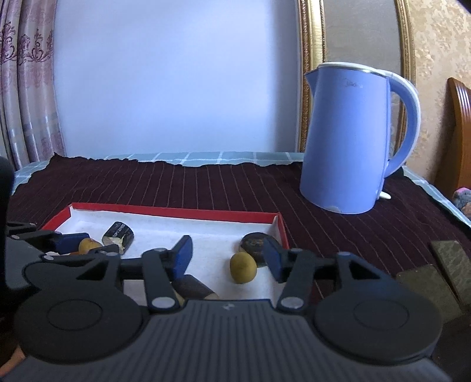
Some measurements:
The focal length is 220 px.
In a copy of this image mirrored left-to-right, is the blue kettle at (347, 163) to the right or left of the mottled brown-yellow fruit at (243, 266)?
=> Left
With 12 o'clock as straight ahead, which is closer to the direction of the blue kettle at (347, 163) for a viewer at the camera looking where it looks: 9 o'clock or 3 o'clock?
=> 3 o'clock
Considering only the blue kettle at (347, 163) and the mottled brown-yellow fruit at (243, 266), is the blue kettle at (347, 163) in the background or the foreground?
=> The background
